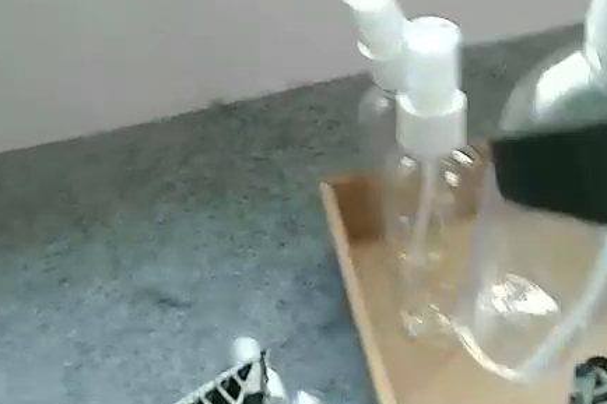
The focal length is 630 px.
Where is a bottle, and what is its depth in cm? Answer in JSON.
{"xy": [424, 181], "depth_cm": 23.3}
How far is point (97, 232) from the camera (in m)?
0.40
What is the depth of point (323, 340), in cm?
30.7
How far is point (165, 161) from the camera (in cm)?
43.3
